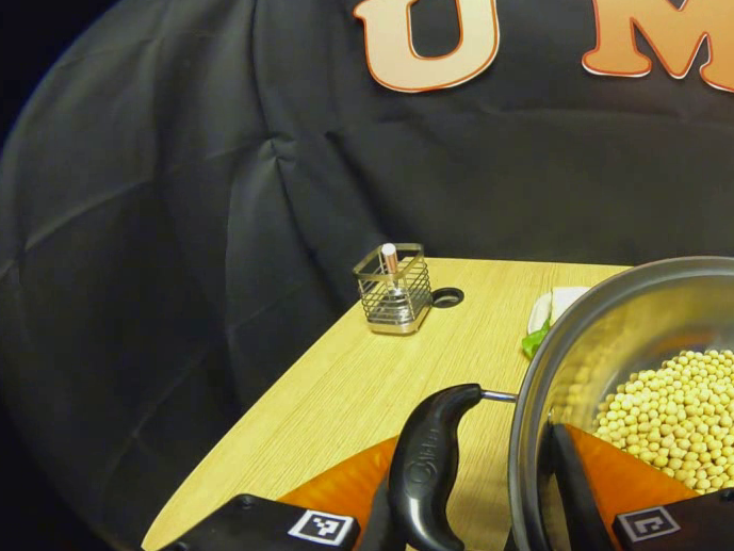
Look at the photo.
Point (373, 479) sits 98 millimeters from the camera.
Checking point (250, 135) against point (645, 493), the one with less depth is point (645, 493).
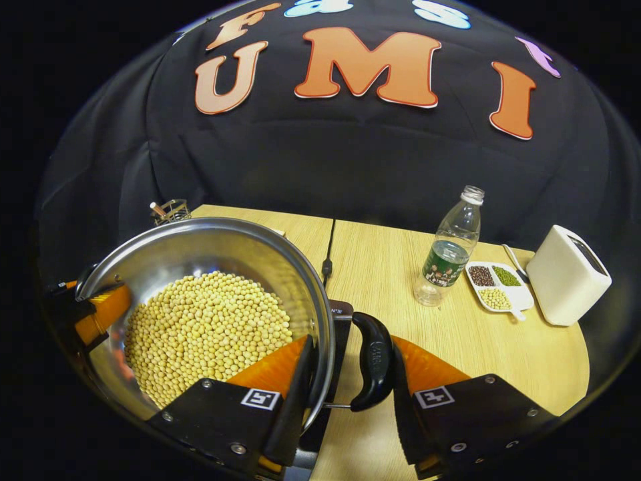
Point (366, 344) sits 117 millimeters from the camera.
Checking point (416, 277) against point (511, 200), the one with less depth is point (416, 277).
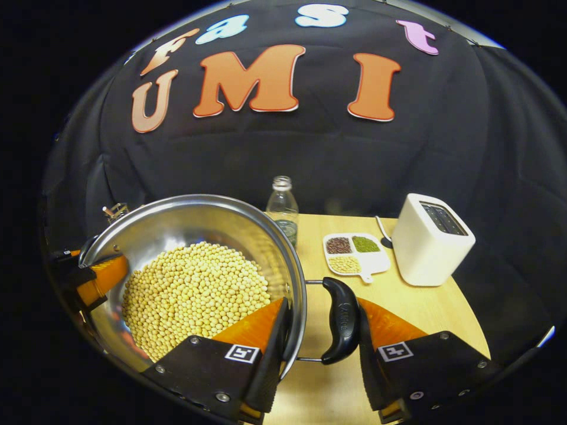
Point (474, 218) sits 500 millimeters from the camera.
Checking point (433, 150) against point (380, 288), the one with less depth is point (380, 288).
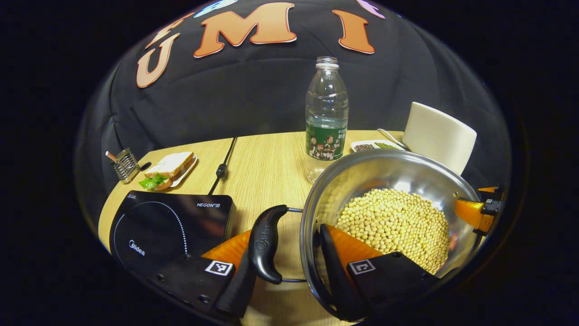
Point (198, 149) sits 399 millimeters from the camera.
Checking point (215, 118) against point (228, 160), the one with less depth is point (228, 160).
